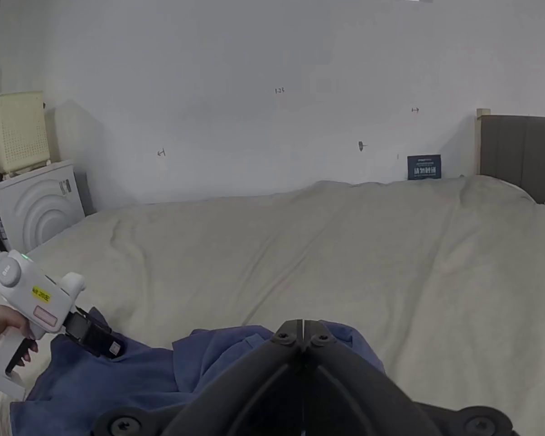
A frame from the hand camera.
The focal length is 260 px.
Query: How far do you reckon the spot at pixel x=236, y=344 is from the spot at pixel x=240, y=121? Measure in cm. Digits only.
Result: 102.4
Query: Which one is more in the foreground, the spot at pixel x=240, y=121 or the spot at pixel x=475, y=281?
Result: spot at pixel x=475, y=281
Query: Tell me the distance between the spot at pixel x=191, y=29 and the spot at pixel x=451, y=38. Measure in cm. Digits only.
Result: 125.3
